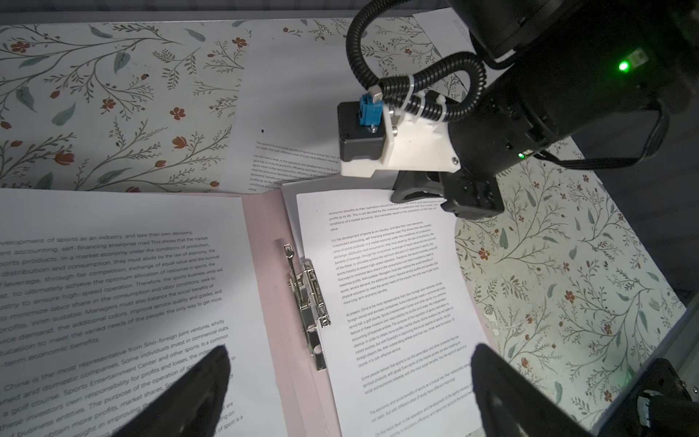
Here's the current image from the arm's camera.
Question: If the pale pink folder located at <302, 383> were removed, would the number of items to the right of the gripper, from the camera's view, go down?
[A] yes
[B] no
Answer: [B]

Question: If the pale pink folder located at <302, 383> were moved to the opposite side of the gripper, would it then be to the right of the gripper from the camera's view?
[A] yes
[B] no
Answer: [A]

